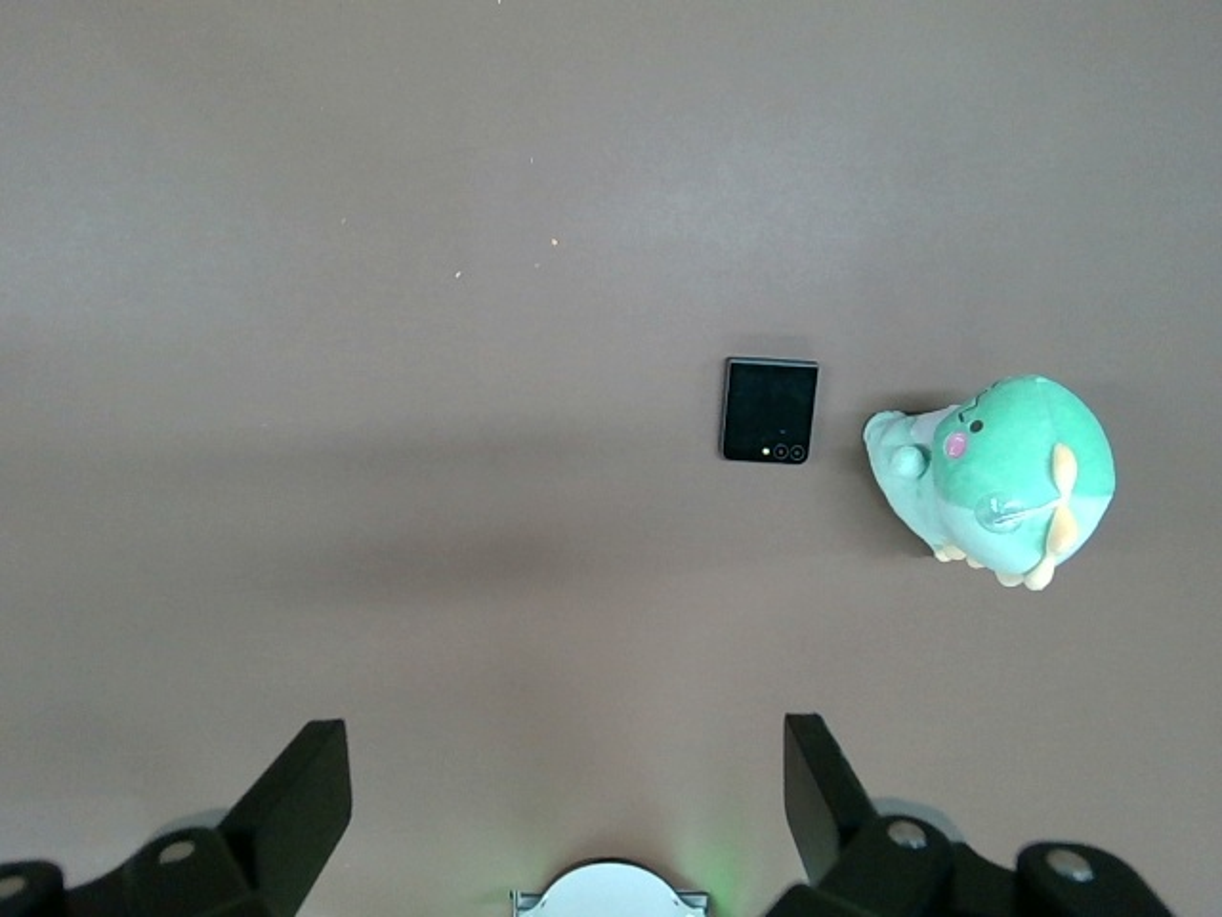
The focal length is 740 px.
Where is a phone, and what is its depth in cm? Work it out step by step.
Location: (770, 392)
Endpoints: (765, 460), (773, 360)
Span in pixels = √((773 − 765)² + (460 − 360)²) = 100 px
True span ≈ 8.3 cm
Depth = focal length × true span ÷ span in pixels = 740 × 8.3 ÷ 100 = 61.4 cm
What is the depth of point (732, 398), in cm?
59.8
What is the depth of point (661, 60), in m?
0.552
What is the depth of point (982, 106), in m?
0.552
